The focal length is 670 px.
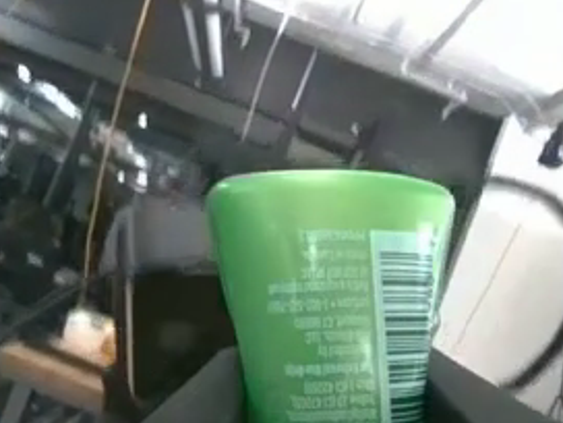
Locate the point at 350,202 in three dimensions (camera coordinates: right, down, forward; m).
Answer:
(0.009, -0.001, 0.086)

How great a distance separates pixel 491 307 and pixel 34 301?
2.971m

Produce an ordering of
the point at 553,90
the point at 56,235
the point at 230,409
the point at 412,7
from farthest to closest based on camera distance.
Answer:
the point at 56,235, the point at 553,90, the point at 412,7, the point at 230,409

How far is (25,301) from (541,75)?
345.7 centimetres

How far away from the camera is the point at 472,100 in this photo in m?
4.399

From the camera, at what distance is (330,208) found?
0.282 feet

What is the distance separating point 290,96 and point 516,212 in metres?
1.712

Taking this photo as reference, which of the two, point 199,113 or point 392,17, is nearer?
point 392,17

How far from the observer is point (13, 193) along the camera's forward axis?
4.470 m

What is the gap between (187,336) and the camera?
0.173 meters

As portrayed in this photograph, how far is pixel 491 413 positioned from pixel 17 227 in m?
4.708

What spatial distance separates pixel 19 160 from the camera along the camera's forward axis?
451.2 cm

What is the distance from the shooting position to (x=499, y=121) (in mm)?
4685

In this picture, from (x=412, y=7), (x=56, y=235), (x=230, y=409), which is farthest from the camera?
(x=56, y=235)

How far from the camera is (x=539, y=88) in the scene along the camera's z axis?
406.8cm

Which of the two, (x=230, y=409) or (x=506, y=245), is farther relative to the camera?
(x=506, y=245)

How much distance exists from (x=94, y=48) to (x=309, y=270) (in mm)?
4880

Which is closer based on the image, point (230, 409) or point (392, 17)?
point (230, 409)

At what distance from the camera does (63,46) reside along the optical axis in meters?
4.641

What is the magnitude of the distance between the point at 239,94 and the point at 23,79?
4.806 feet

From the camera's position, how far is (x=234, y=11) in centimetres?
428.9

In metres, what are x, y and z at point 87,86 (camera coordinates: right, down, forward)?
(-1.325, -0.851, 4.633)

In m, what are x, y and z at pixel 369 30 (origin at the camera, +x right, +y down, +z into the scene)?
(0.506, -1.039, 3.958)
